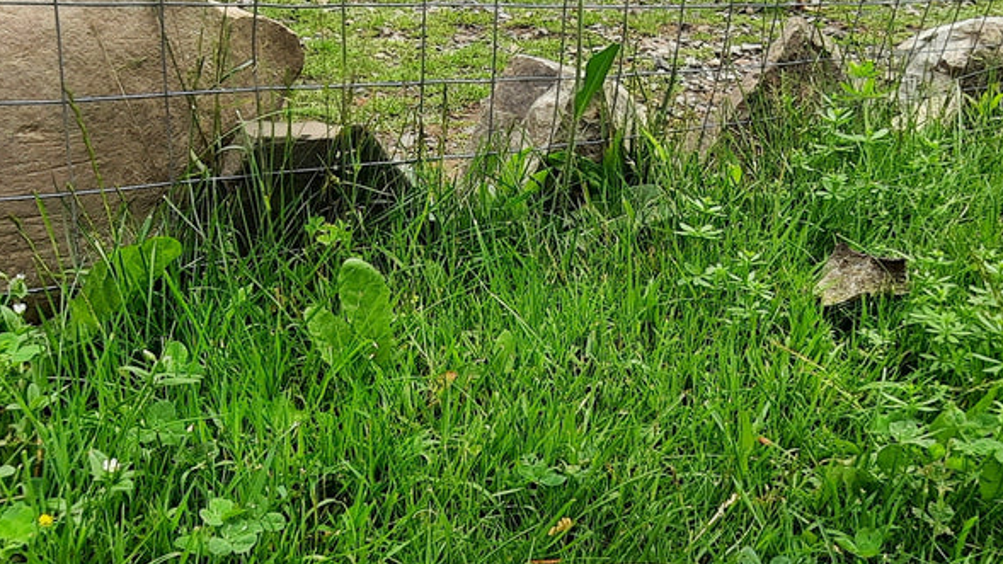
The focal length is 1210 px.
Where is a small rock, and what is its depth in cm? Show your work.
Location: (303, 174)
Endpoints: (212, 181), (411, 174)
Apparent size = √((411 − 212)² + (181 − 174)²) = 199 px
True size ≈ 23.5 cm
Distance = focal length × true size ÷ apparent size = 1210 × 23.5 ÷ 199 = 142.9 cm
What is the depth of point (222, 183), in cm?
142.0
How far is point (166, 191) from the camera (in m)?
1.393
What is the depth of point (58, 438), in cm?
109.1
